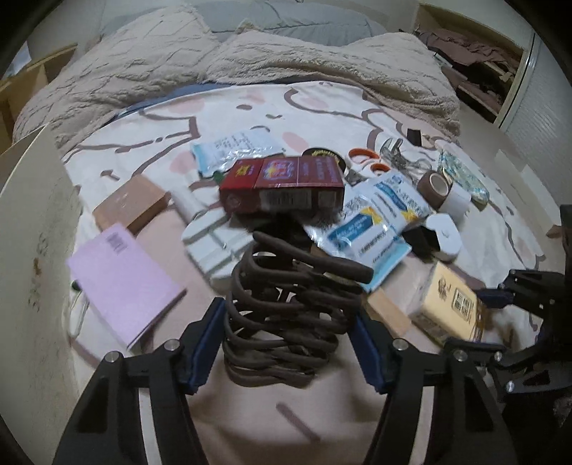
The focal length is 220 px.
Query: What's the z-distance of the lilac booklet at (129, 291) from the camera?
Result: 0.127 meters
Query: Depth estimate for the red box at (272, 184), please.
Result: 0.148 meters
